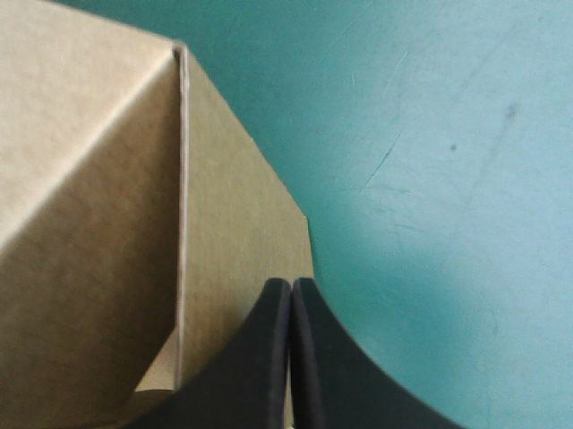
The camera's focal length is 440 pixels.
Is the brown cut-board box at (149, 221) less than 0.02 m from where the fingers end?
no
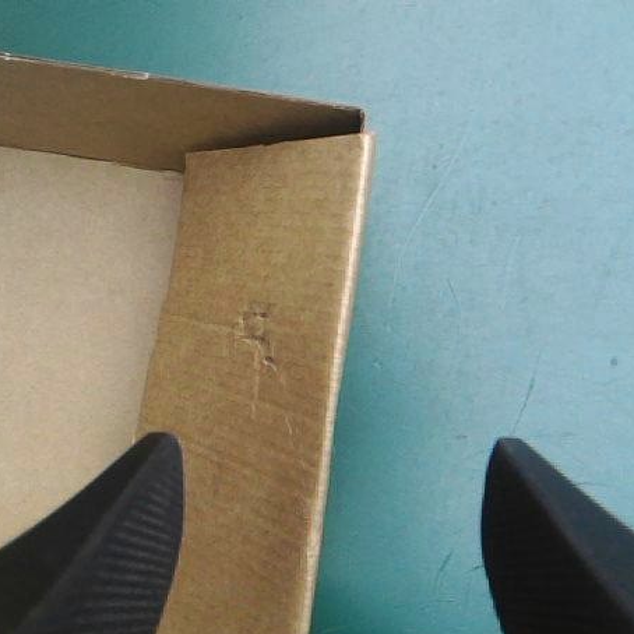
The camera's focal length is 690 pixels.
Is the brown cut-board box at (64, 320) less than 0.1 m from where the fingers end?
no
